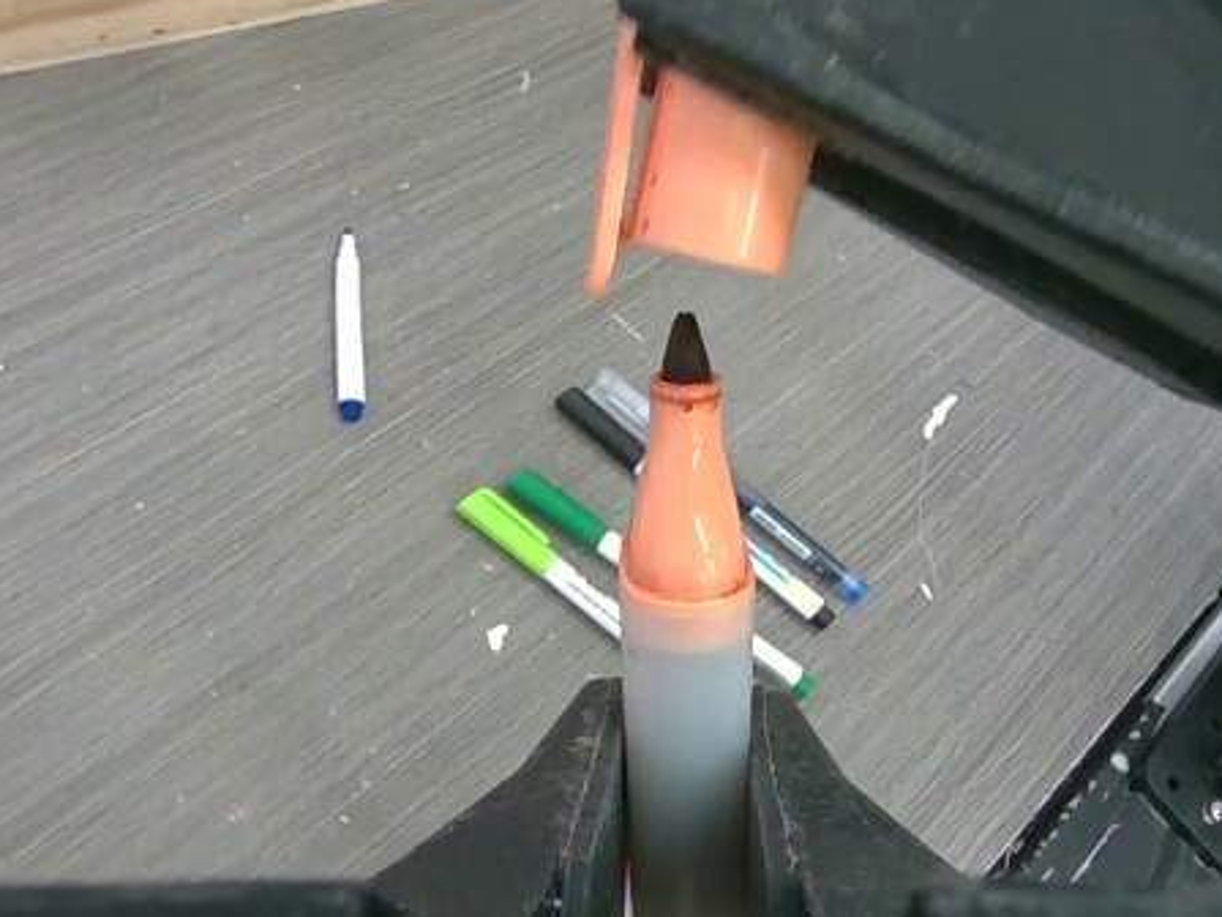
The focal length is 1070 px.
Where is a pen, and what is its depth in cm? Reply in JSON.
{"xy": [688, 645], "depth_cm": 10.9}
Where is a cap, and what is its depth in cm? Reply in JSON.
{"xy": [707, 170], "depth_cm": 8.8}
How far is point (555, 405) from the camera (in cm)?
43.3
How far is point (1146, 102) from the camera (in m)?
0.081
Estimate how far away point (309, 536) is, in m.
0.383
